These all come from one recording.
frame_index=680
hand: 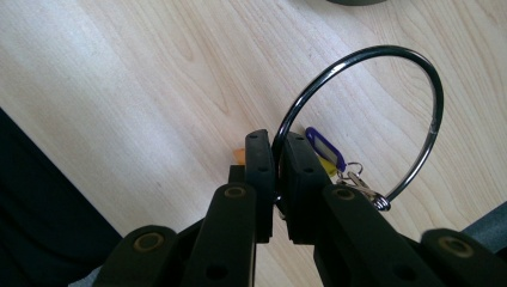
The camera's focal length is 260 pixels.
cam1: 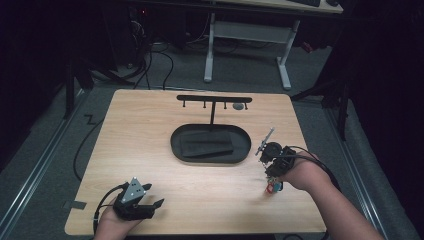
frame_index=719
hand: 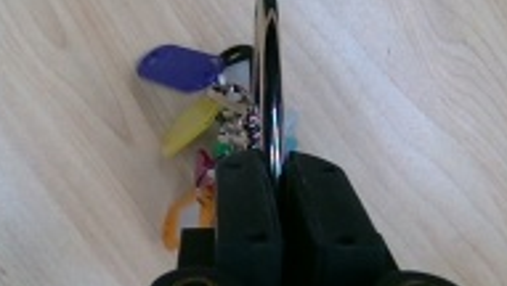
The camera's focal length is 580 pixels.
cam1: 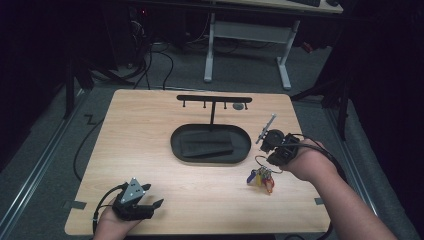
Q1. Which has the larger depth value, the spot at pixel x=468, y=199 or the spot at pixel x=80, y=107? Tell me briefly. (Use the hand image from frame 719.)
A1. Looks like the spot at pixel x=468, y=199.

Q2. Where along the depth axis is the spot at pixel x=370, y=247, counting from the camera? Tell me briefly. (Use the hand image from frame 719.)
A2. Estimated at 7.8 centimetres.

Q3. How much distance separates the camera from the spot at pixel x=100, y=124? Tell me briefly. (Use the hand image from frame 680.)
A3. Looks like 19.9 centimetres.

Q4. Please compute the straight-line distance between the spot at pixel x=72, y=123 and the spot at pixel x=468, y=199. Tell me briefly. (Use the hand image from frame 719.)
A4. About 20.0 centimetres.

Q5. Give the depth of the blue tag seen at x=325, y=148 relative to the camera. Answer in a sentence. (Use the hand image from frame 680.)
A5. It's 21.9 centimetres away.

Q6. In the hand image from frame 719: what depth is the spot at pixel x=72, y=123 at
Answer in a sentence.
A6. That's 24.9 centimetres.

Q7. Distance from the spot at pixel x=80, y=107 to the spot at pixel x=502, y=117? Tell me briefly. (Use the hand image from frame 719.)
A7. Close to 20.8 centimetres.

